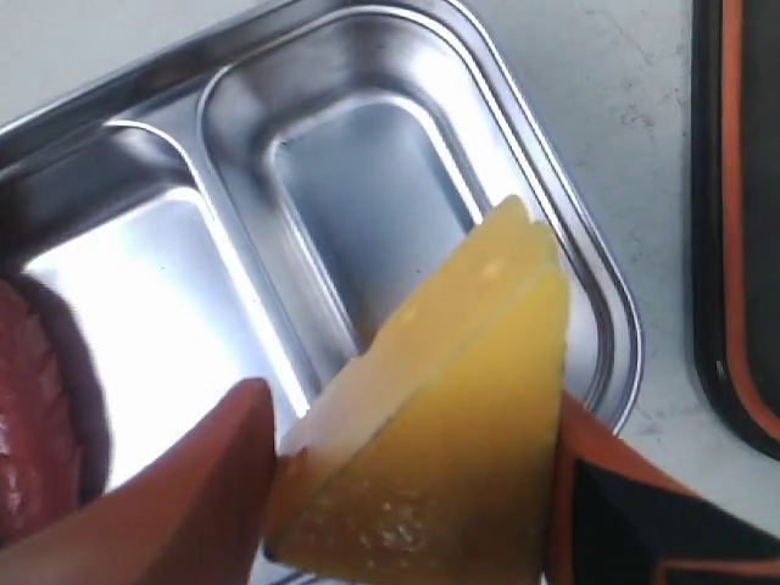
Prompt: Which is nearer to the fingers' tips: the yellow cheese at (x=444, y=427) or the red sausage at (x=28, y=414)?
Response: the yellow cheese

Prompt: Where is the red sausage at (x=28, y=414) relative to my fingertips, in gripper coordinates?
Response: left 0.117 meters, down 0.041 meters and forward 0.064 meters

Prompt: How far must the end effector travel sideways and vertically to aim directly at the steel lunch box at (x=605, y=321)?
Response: right 0.057 meters and up 0.000 meters

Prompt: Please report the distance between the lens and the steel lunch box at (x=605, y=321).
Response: approx. 0.164 meters

